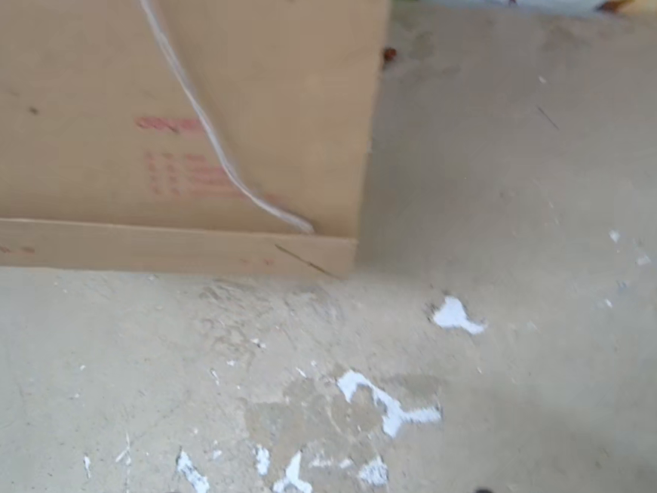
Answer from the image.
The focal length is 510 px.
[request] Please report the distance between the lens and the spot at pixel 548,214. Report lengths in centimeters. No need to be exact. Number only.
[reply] 34
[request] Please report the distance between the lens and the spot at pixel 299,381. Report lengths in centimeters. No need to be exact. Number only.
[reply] 31
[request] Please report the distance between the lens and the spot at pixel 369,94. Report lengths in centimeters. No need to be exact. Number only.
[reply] 17
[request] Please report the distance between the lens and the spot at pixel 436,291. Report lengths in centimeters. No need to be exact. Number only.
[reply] 32
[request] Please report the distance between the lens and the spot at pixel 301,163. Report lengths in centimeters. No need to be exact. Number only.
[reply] 20
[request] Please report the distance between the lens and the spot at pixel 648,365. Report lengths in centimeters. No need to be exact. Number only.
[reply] 27
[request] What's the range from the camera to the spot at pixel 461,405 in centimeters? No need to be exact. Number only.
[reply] 28
